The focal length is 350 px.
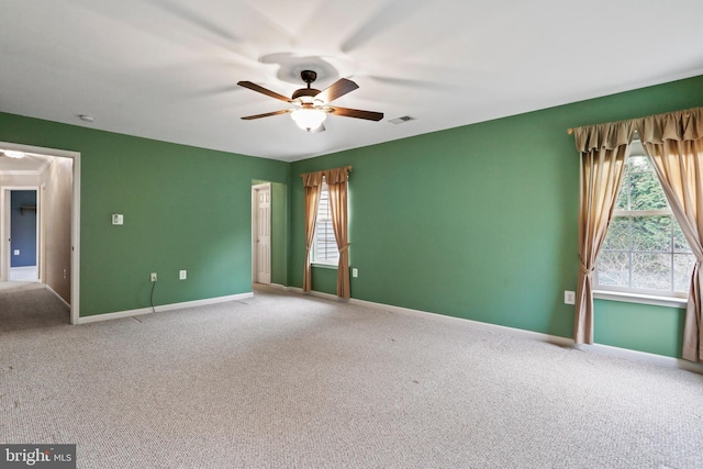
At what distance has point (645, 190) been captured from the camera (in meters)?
3.24

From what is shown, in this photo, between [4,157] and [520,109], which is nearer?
[520,109]

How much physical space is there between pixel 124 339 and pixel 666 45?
532cm

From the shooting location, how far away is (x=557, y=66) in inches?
110

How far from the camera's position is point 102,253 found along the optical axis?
4520 mm

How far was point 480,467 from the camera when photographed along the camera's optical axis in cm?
174

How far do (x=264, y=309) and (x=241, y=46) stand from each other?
3.61 metres

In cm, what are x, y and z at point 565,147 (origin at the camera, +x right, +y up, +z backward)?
(217, 88, -359)

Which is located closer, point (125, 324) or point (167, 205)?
point (125, 324)

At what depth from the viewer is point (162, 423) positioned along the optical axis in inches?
82.8

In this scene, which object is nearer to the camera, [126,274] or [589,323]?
[589,323]

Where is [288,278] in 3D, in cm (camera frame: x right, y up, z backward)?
(-119, -83, -667)

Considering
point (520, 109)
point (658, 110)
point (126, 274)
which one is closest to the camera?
point (658, 110)

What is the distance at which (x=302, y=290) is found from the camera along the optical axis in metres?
6.41

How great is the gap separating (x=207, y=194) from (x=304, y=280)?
2155mm

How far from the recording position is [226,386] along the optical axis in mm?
2615

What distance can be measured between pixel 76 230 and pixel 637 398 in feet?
18.9

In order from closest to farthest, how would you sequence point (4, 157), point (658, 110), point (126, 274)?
point (658, 110) < point (126, 274) < point (4, 157)

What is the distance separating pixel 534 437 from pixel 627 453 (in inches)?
17.4

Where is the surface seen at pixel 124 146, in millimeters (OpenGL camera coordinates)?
(-2989, 1158, -4652)

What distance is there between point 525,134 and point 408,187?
159 centimetres

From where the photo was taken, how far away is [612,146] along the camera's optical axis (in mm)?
3238

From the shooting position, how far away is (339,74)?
9.56 feet
